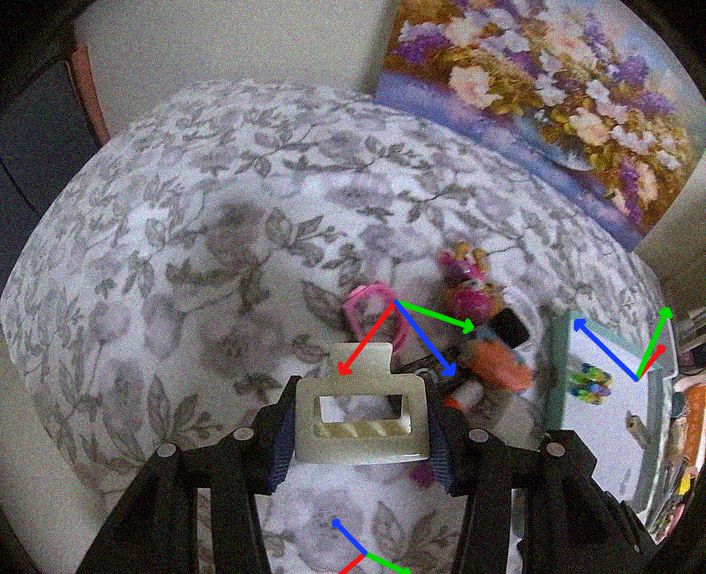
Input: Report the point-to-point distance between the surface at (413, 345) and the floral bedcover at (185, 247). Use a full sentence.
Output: The actual distance between the surface at (413, 345) and the floral bedcover at (185, 247) is close to 0.232 m.
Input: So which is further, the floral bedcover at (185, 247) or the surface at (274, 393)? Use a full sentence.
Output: Of the floral bedcover at (185, 247) and the surface at (274, 393), the one sitting further away is the floral bedcover at (185, 247).
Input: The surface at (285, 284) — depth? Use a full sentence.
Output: The range from the camera to the surface at (285, 284) is 0.221 m.
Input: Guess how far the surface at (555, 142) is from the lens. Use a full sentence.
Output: Relative to the camera, the surface at (555, 142) sits at a depth of 0.289 m.
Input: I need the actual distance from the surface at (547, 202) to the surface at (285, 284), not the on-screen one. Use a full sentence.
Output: In the real scene, the surface at (547, 202) and the surface at (285, 284) are separated by 0.401 m, point to point.
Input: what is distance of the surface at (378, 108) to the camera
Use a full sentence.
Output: The estimated depth of the surface at (378, 108) from the camera is 0.362 m.
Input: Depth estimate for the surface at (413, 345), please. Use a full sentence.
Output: The surface at (413, 345) appears at a camera distance of 0.214 m.
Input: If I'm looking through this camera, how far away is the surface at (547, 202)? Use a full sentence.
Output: Looking through the camera, the surface at (547, 202) is about 0.324 m away.
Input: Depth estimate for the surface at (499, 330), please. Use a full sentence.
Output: The surface at (499, 330) has a depth from the camera of 0.221 m.
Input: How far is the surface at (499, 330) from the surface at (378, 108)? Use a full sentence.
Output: The distance from the surface at (499, 330) to the surface at (378, 108) is 0.395 m.
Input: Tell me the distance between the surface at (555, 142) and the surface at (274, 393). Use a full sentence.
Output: From the surface at (555, 142) to the surface at (274, 393) it is 0.519 m.
